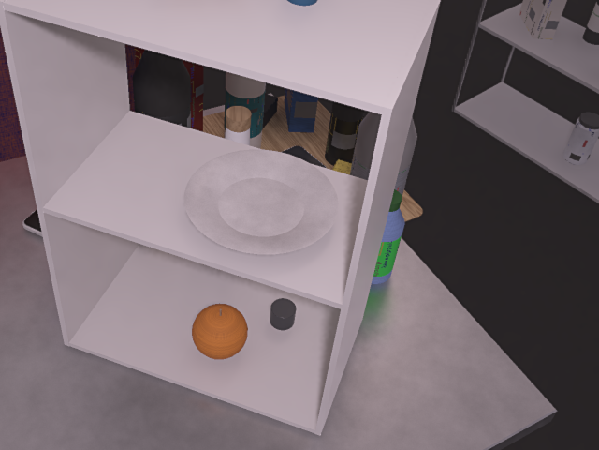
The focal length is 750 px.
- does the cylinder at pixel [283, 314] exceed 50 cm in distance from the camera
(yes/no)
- Yes.
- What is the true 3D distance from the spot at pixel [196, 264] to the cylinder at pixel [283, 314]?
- It comes to 15 cm.
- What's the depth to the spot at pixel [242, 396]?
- Approximately 88 cm.
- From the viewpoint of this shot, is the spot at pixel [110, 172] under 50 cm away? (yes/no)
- No.
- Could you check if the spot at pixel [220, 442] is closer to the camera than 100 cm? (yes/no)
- Yes.
